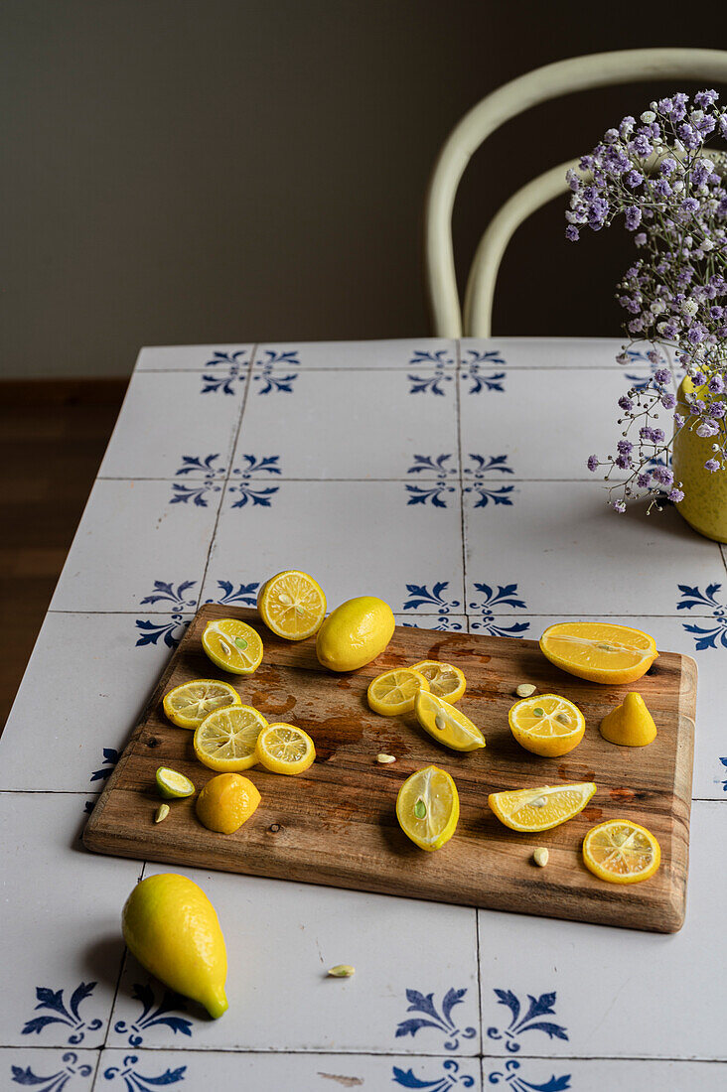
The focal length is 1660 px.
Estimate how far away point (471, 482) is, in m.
1.451
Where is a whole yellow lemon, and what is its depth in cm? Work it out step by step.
Location: (178, 938)
Opposite edges: (143, 881), (222, 1013)
Size in the image = sqrt((222 - 143)^2 + (1013 - 881)^2) = 154 px
True size: about 9.1 cm
Depth = focal length * true size / size in the image = 1660 * 9.1 / 154 = 98.1 cm
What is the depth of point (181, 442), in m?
1.534
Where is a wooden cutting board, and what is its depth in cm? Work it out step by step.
Location: (364, 793)
Opposite edges: (119, 766), (687, 797)
Size in the image = sqrt((687 - 119)^2 + (797 - 766)^2) = 569 px
True size: about 36.9 cm
Depth = focal length * true size / size in the image = 1660 * 36.9 / 569 = 107.7 cm
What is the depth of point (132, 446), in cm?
153.2
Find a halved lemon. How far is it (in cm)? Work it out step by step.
Location: (599, 651)
Opposite edges: (540, 642), (654, 658)
Size in the image = sqrt((654 - 540)^2 + (658 - 642)^2) = 115 px
True size: about 8.2 cm
Depth = focal length * true size / size in the image = 1660 * 8.2 / 115 = 118.4 cm
